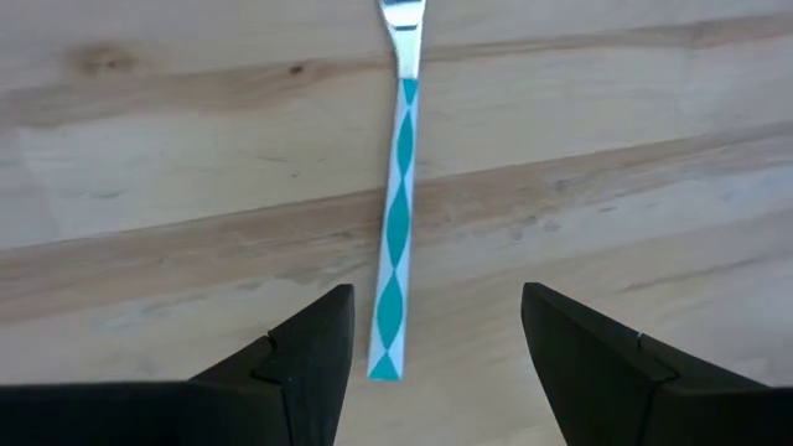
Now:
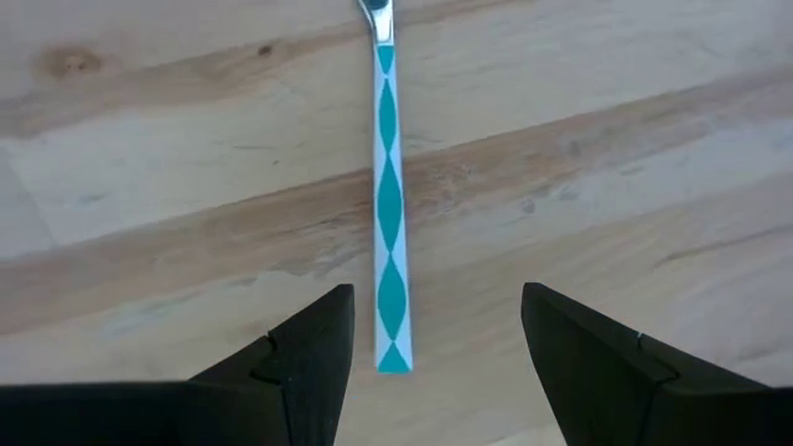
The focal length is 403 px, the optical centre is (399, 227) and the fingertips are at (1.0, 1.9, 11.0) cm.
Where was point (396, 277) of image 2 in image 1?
[396, 290]
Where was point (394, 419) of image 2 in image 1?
[381, 423]
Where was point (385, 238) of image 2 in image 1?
[391, 252]
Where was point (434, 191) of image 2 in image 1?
[435, 213]
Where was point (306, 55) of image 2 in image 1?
[336, 78]
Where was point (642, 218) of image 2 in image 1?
[611, 251]
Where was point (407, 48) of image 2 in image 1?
[428, 82]
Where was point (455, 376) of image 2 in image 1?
[440, 383]
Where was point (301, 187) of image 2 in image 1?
[316, 201]
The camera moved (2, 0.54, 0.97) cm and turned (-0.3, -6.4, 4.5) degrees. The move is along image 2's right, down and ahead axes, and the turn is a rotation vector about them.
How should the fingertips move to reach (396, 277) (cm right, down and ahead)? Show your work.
Same point in image 1: (396, 290)
Lens distortion: small
With the camera's turn undone = (396, 290) rotated by (0.3, 6.4, -4.5) degrees = (446, 286)
Shift in x = 446 − 396 = 50 px
Pixels from centre = 446 − 399 = 47 px
Depth = (focal length × move right − pixels from centre × move ahead) / shift = (403 × 2 − 47 × 0.97) / 50 = (806 − 45.59) / 50 = 760.41 / 50 = 15.2 cm
Right of the camera = (x − centre x) × depth / focal length = (396 − 399) × 15.2 / 403 = -0.1 cm
Down from the camera = (y − centre y) × depth / focal length = (277 − 227) × 15.2 / 403 = 1.9 cm
Offset = (right, down, depth) − fingertips = (-0.1, 1.9, 15.2) − (1.0, 1.9, 11.0) = (-1.1, 0.0, 4.2) cm
Would closing now pinch that exact spot? no
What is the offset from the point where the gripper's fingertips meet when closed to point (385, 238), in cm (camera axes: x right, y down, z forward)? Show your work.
Same point in image 1: (391, 252)
Lens distortion: small
With the camera's turn undone = (391, 252) rotated by (0.3, 6.4, -4.5) degrees = (438, 249)
Shift in x = 438 − 385 = 53 px
Pixels from centre = 438 − 399 = 39 px
Depth = (focal length × move right − pixels from centre × move ahead) / shift = (403 × 2 − 39 × 0.97) / 53 = (806 − 37.83) / 53 = 768.17 / 53 = 14.5 cm
Right of the camera = (x − centre x) × depth / focal length = (385 − 399) × 14.5 / 403 = -0.5 cm
Down from the camera = (y − centre y) × depth / focal length = (238 − 227) × 14.5 / 403 = 0.4 cm
Offset = (right, down, depth) − fingertips = (-0.5, 0.4, 14.5) − (1.0, 1.9, 11.0) = (-1.5, -1.5, 3.5) cm
Would closing now pinch that exact spot? no
